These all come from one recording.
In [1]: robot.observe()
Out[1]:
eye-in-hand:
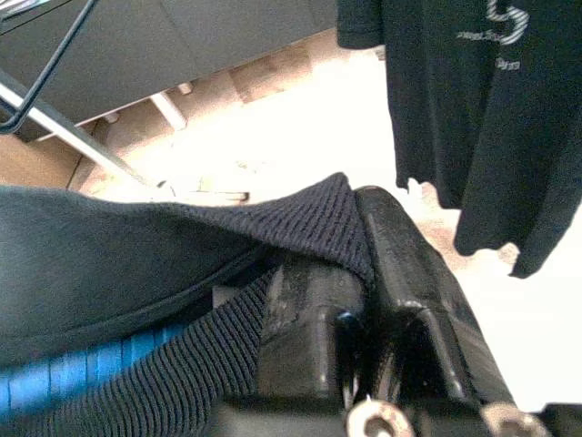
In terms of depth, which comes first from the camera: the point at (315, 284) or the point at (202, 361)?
the point at (315, 284)
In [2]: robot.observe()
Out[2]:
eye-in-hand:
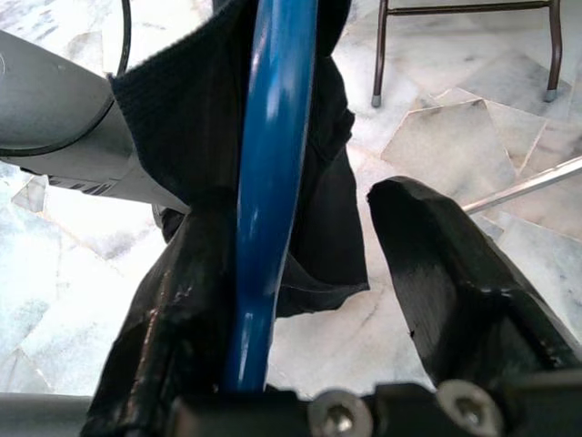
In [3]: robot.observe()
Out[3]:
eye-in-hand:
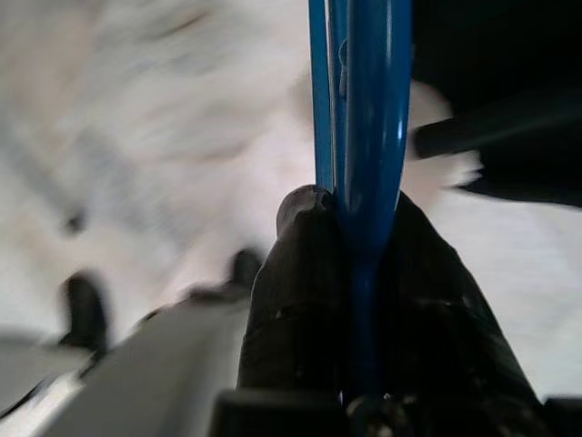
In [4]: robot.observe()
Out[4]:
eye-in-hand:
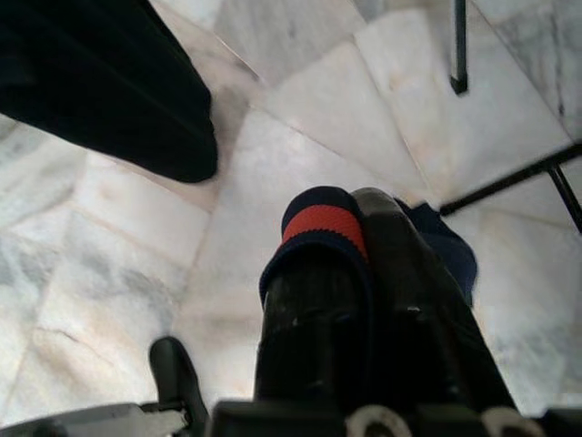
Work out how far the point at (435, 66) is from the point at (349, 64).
approx. 166 mm
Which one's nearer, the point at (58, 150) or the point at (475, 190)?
the point at (475, 190)
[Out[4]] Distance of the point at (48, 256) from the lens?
approx. 726 mm
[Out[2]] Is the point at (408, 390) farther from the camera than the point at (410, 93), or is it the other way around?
the point at (410, 93)
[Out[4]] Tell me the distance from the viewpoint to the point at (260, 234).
approx. 689 mm
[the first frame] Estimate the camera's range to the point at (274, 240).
approx. 61 mm
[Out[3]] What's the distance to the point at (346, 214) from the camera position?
approx. 66 mm
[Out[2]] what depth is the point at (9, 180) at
approx. 990 mm
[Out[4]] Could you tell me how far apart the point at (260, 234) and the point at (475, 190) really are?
approx. 382 mm
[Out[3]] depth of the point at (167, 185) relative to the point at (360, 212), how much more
approx. 551 mm
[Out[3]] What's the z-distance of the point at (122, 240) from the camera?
approx. 611 mm
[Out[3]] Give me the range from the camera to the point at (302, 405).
approx. 62 mm
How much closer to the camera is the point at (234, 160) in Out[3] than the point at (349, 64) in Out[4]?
107 mm
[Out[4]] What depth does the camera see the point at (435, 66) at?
approx. 708 mm
